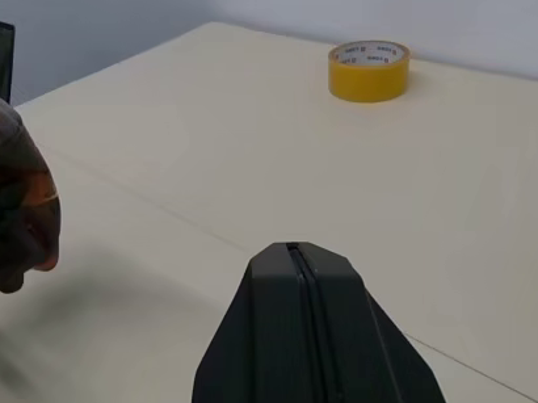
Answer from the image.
What's the z-distance of the yellow tape roll at x=368, y=71 from the camera? Use mm. 535mm.
Could a parallel gripper set to 50mm close around the yellow tape roll at x=368, y=71? Reply YES or NO. NO.
